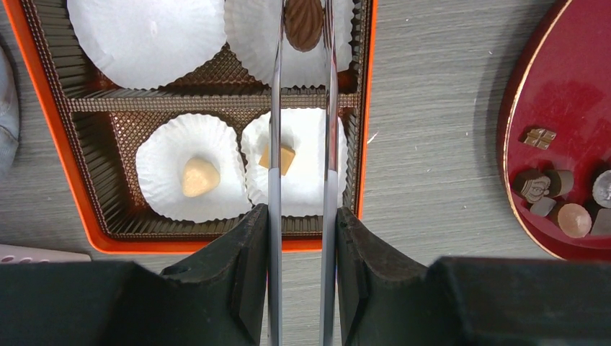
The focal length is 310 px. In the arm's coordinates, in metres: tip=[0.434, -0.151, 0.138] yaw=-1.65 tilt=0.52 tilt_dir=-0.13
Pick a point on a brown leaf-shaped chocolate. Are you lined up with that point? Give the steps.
Brown leaf-shaped chocolate: at (304, 18)
Where the gripper would land: (297, 150)
Error right in the image ≈ 0.004 m
Error up in the image ≈ 0.096 m
Image right, in the arm's axes = (cos(yaw), sin(yaw)) = (cos(-1.65), sin(-1.65)) = (-0.079, -0.997)
Image up, in the arm's axes = (-sin(yaw), cos(yaw)) = (0.997, -0.079)
Move = error right × image right + error up × image up = 0.004 × (-0.079, -0.997) + 0.096 × (0.997, -0.079) = (0.095, -0.012) m
Target = tip + move = (0.434, -0.151) + (0.095, -0.012) = (0.529, -0.163) m
Distance to move = √(0.095² + (-0.012)²) = 0.096 m
Lined up (within 0.02 m)? 0.096 ≥ 0.02, so no
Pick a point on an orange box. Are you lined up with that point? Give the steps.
Orange box: at (92, 108)
Where the gripper would land: (297, 150)
Error right in the image ≈ -0.133 m
Error up in the image ≈ 0.040 m
Image right, in the arm's axes = (cos(yaw), sin(yaw)) = (cos(-1.65), sin(-1.65)) = (-0.079, -0.997)
Image up, in the arm's axes = (-sin(yaw), cos(yaw)) = (0.997, -0.079)
Move = error right × image right + error up × image up = -0.133 × (-0.079, -0.997) + 0.040 × (0.997, -0.079) = (0.050, 0.129) m
Target = tip + move = (0.434, -0.151) + (0.050, 0.129) = (0.484, -0.022) m
Distance to move = √(0.050² + 0.129²) = 0.138 m
Lined up (within 0.02 m)? 0.138 ≥ 0.02, so no
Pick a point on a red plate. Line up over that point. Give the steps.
Red plate: at (556, 100)
Where the gripper would land: (297, 150)
Error right in the image ≈ 0.206 m
Error up in the image ≈ 0.040 m
Image right, in the arm's axes = (cos(yaw), sin(yaw)) = (cos(-1.65), sin(-1.65)) = (-0.079, -0.997)
Image up, in the arm's axes = (-sin(yaw), cos(yaw)) = (0.997, -0.079)
Move = error right × image right + error up × image up = 0.206 × (-0.079, -0.997) + 0.040 × (0.997, -0.079) = (0.024, -0.209) m
Target = tip + move = (0.434, -0.151) + (0.024, -0.209) = (0.458, -0.360) m
Distance to move = √(0.024² + (-0.209)²) = 0.210 m
Already lined up (within 0.02 m)? 0.210 ≥ 0.02, so no
